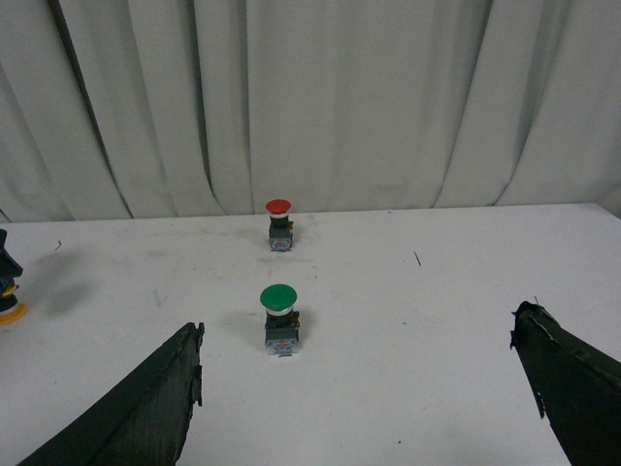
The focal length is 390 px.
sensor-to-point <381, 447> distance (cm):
33.8
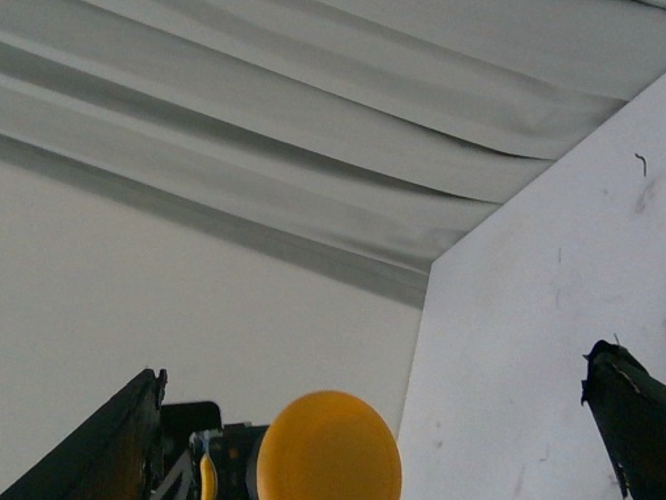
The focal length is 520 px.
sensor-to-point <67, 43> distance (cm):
59.2
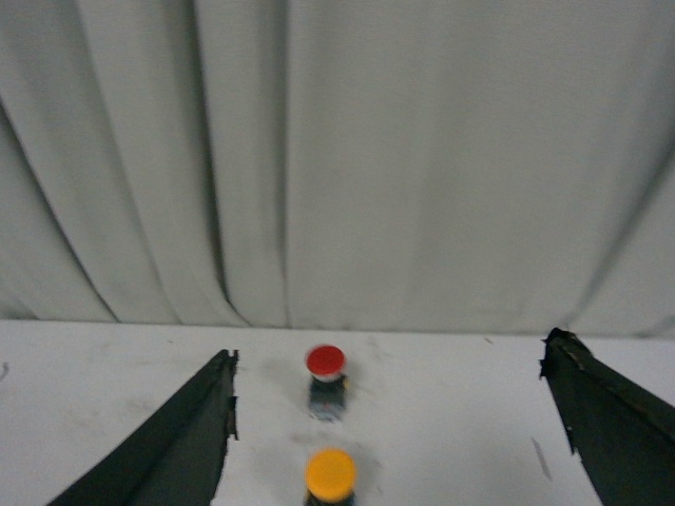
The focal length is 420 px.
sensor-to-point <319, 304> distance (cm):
48.5
